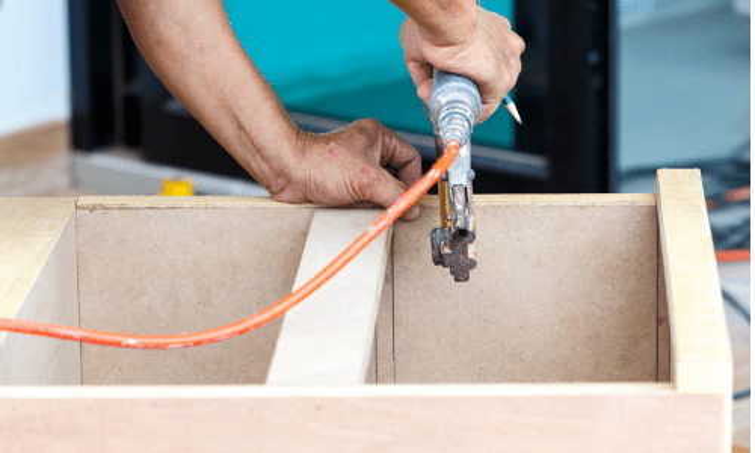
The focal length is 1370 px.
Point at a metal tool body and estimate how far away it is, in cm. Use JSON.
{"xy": [459, 175], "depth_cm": 122.3}
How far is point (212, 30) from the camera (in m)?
1.397
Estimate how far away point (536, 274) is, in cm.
141.1
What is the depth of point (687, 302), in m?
1.117
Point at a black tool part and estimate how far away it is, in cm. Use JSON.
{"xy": [453, 251], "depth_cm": 120.8}
